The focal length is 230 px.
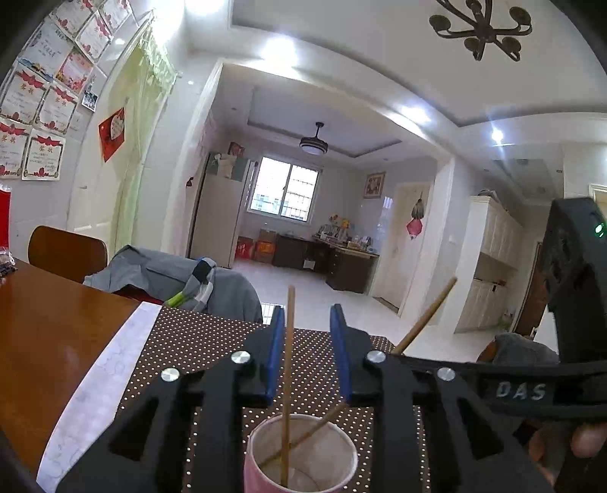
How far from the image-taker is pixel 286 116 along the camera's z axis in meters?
3.056

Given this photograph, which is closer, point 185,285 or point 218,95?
point 185,285

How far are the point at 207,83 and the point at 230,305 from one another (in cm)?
207.7

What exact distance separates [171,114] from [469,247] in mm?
3791

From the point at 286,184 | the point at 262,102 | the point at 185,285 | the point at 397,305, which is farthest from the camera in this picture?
the point at 286,184

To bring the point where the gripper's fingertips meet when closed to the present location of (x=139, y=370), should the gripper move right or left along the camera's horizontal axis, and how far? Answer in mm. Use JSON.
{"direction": "left", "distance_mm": 247}

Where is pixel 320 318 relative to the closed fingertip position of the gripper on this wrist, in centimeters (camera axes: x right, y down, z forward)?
(16.6, 66.7, 236.4)

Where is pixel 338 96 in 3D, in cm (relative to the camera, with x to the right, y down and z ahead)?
(34.2, -163.1, 200.9)

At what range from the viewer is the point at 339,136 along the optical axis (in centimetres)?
341.0

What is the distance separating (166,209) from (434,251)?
9.854ft

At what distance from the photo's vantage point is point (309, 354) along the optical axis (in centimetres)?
44.2

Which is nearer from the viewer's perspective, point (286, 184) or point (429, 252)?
point (429, 252)

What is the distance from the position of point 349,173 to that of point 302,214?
1.335 m

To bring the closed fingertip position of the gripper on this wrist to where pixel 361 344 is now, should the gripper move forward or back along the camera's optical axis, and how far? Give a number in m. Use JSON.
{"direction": "back", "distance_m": 0.046}

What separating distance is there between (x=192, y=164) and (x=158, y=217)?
710mm

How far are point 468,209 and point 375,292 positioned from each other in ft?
6.510

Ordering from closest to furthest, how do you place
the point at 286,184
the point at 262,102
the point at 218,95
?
the point at 218,95
the point at 262,102
the point at 286,184

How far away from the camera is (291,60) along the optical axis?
164.7 cm

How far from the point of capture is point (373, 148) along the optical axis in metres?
3.512

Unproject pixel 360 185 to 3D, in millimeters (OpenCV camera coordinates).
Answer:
(1129, -1417, 4569)

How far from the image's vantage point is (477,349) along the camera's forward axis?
2.238m

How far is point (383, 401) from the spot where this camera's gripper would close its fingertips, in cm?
7.9

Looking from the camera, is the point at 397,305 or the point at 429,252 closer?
the point at 429,252

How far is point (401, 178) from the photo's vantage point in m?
3.463

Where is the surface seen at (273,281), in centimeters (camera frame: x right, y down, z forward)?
(-47.0, 40.4, 337.5)

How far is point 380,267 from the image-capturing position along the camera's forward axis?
3.621 meters

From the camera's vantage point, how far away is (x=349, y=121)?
2.842m
